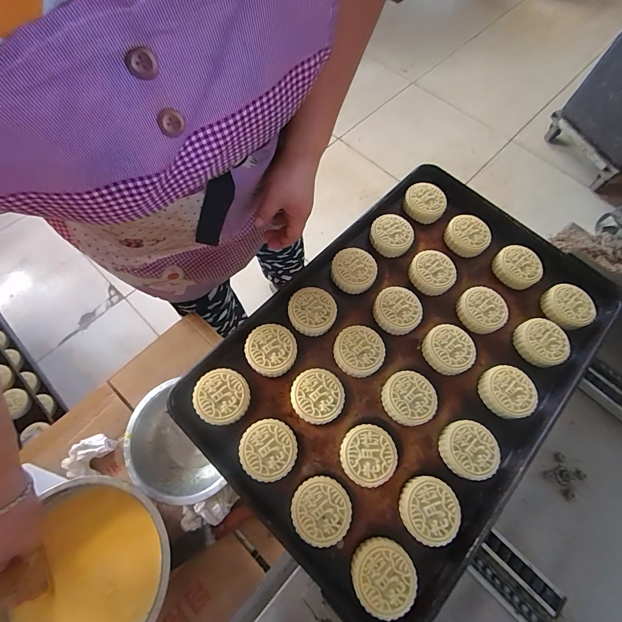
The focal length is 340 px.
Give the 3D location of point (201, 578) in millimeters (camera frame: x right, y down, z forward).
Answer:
(-164, 400, 506)

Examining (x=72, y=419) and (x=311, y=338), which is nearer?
(x=311, y=338)

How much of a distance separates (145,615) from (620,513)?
64.6 centimetres

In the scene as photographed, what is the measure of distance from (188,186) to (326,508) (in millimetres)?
377

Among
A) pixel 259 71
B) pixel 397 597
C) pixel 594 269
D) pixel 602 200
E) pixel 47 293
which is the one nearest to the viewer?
pixel 259 71

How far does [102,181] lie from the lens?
225mm

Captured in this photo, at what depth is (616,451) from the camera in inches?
19.25

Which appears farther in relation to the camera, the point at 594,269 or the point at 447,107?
the point at 447,107

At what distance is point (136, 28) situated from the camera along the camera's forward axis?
171 millimetres

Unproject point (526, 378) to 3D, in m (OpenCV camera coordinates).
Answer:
(0.304, 0.095, 0.479)

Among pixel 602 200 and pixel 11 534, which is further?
pixel 602 200

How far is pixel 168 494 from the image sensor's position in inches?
19.98

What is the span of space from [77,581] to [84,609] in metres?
0.04

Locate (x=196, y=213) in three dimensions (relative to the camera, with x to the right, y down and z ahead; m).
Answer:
(-0.144, -0.123, 0.429)

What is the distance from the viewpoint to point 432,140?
1.69 m

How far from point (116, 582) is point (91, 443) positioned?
201 mm

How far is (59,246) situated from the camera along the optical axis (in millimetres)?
1314

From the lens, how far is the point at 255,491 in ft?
1.34

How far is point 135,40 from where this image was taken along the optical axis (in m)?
0.17

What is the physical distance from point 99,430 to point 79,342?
2.596ft

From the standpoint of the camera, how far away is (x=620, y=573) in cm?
43.4

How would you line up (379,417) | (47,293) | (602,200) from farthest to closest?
(602,200) → (47,293) → (379,417)

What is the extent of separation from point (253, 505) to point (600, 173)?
1868 mm
